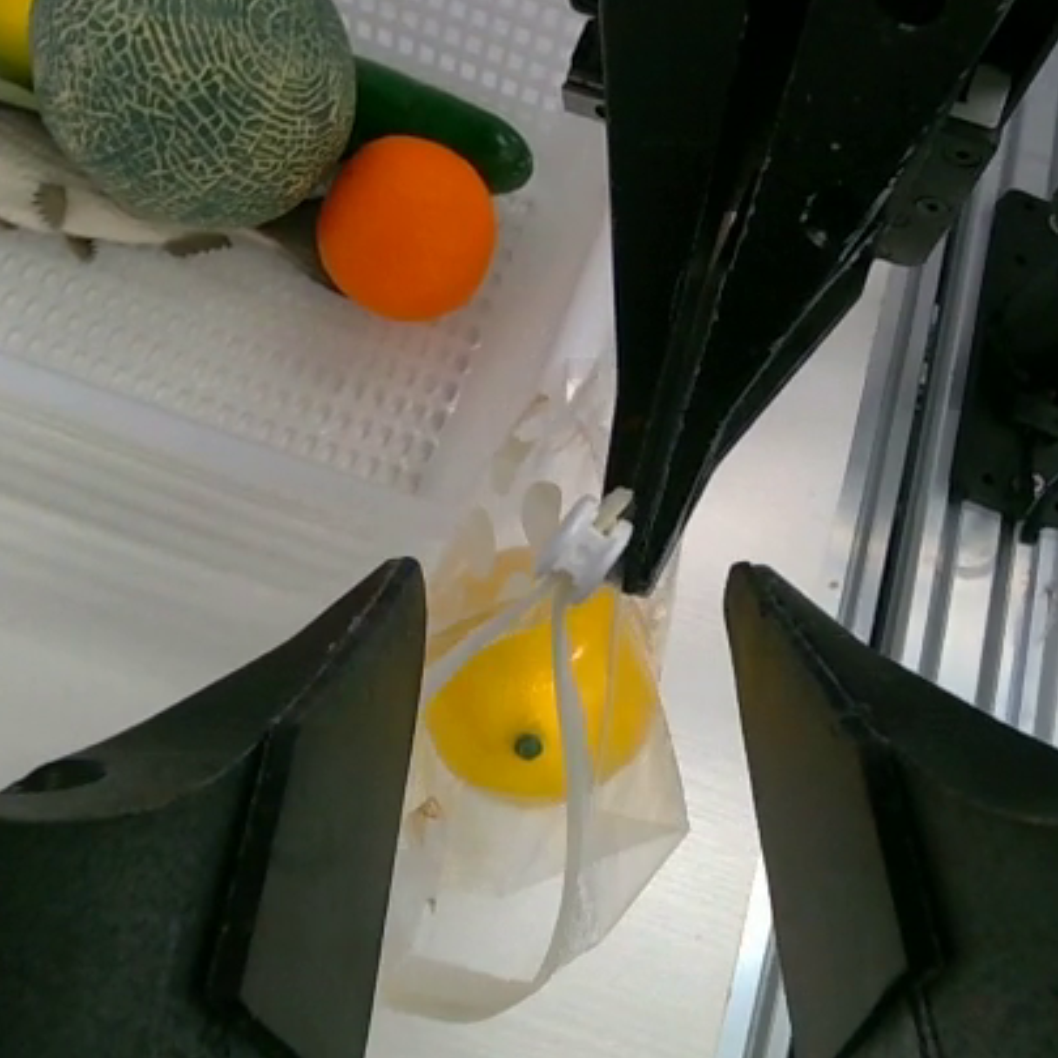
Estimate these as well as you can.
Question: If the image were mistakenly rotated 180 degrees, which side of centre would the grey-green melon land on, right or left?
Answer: Right

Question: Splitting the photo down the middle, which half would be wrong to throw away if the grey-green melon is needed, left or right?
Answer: Left

